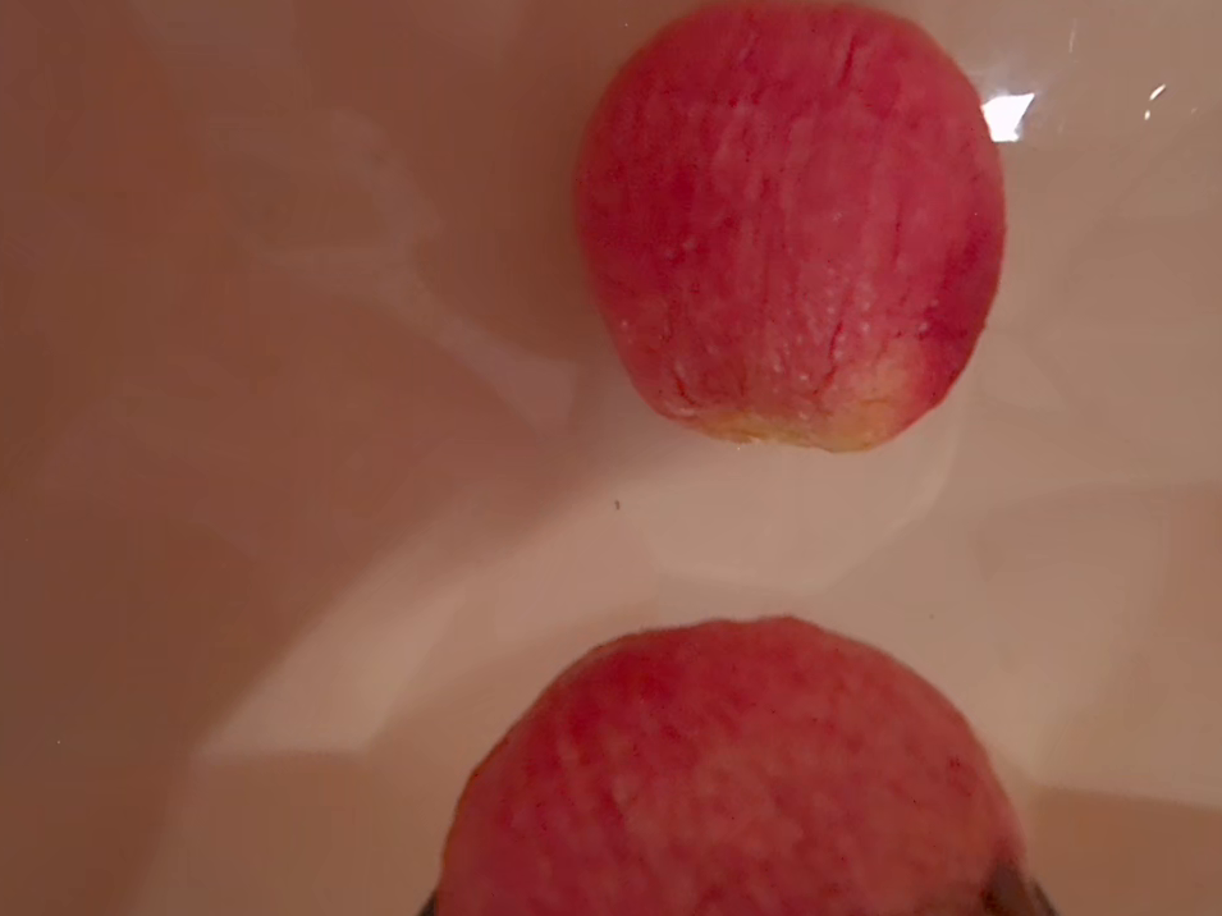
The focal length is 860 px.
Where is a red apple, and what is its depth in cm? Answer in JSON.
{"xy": [790, 195], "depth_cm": 9.8}
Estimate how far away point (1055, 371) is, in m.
0.170
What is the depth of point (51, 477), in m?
0.088
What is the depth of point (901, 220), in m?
0.102
